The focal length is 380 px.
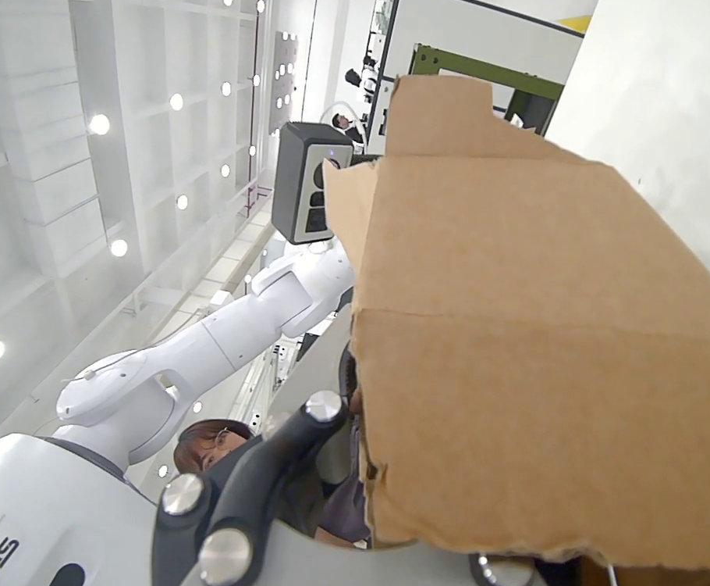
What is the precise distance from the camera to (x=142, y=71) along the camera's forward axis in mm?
4675

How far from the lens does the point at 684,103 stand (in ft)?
0.801

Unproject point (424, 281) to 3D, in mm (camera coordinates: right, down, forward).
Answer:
(14, -2, 75)

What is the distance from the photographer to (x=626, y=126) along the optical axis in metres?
0.310

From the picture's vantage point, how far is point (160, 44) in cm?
482.8

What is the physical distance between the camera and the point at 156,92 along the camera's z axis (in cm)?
497.3

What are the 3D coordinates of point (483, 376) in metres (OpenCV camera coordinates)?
(0.022, 0.015, 0.063)

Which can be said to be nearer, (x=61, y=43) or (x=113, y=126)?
(x=61, y=43)

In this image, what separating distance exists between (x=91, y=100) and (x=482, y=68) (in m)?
5.349

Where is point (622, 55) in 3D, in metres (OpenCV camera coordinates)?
(0.256, -0.230, 0.326)

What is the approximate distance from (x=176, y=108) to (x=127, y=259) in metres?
2.231

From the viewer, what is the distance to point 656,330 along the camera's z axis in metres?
0.065

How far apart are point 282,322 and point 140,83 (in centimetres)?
556.8

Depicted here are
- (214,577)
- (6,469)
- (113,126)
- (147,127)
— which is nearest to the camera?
(214,577)

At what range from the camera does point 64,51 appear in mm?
3970

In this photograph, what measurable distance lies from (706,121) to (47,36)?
18.110 feet

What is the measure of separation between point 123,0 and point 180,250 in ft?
10.803

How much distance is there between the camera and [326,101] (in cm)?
626.2

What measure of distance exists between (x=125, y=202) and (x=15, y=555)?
550.4 cm

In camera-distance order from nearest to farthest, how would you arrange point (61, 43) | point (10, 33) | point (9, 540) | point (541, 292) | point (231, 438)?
1. point (541, 292)
2. point (9, 540)
3. point (231, 438)
4. point (10, 33)
5. point (61, 43)

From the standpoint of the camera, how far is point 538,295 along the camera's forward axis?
73mm

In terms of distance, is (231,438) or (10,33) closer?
(231,438)
